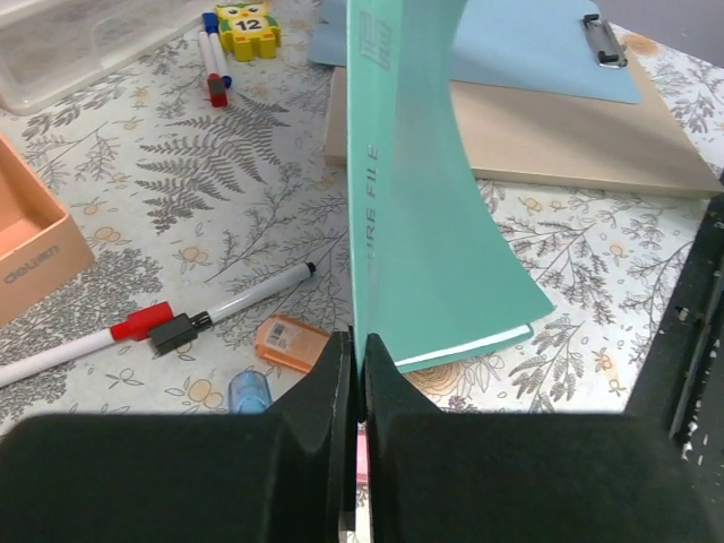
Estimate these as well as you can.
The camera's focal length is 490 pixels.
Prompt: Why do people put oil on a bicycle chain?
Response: Oil reduces friction and helps keep the chain from rusting.

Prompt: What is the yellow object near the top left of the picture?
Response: It is a small yellow owl-shaped item with the number 12 on it.

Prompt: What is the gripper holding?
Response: A green file folder

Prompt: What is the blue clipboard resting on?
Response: A flat beige board

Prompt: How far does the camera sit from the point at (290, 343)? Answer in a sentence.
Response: Judging by eye, the point at (290, 343) is 0.270 m from the camera.

